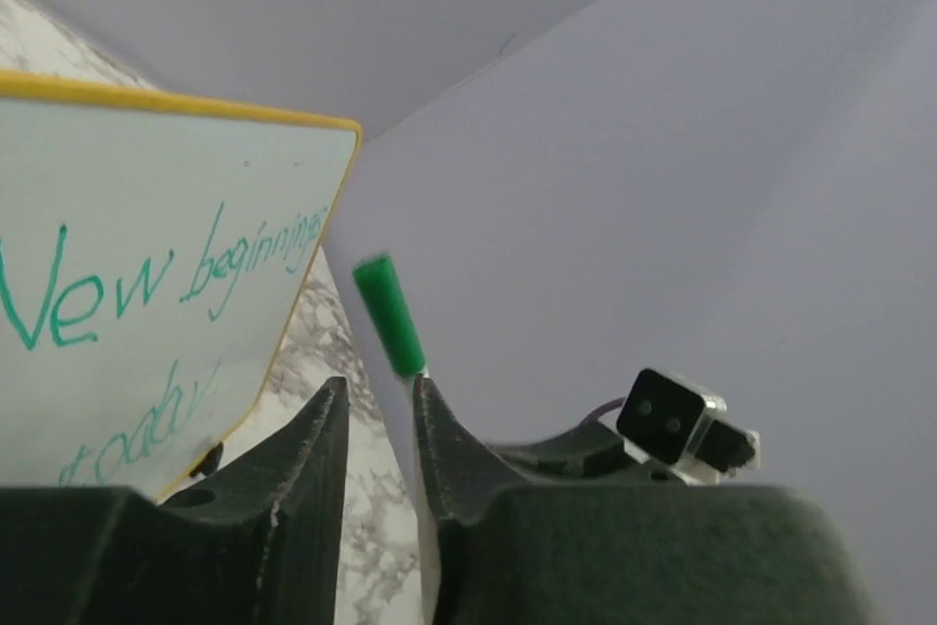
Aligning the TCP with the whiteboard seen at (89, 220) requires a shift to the left.
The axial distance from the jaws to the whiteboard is seven centimetres.
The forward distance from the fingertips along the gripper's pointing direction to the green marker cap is three centimetres.
